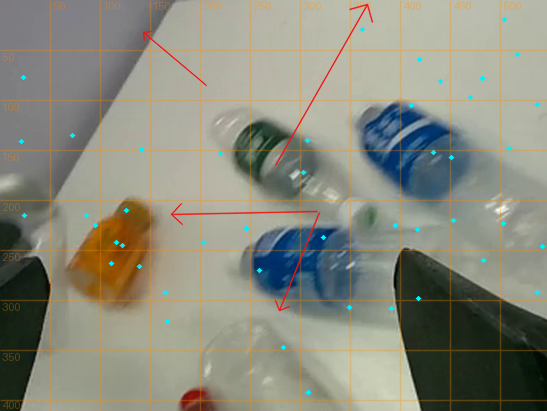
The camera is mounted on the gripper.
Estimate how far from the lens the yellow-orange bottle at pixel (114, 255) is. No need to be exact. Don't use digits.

sixty-five centimetres

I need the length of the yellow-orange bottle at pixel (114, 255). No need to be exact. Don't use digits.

twelve centimetres

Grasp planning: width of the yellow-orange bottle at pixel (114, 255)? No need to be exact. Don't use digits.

seven centimetres

